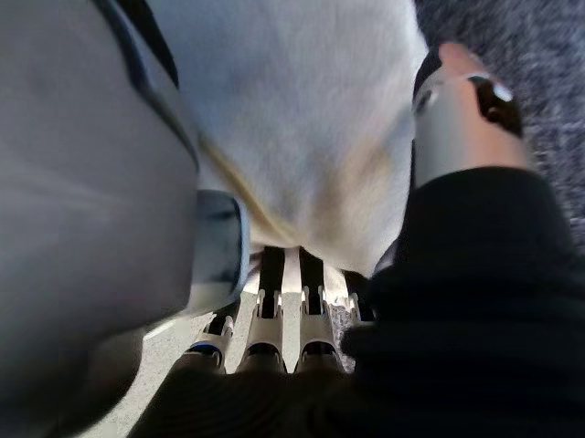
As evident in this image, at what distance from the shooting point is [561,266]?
0.142 feet

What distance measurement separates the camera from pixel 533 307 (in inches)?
1.78

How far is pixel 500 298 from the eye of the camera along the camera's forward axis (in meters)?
0.047

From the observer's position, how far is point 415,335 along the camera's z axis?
0.170ft

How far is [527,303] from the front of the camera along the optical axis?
0.046 metres

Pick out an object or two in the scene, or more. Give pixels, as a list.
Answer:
- cushion (302, 119)

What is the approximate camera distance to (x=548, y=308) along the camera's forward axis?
4.4 centimetres

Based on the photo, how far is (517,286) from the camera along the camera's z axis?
4.6cm

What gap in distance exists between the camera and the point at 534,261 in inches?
1.77
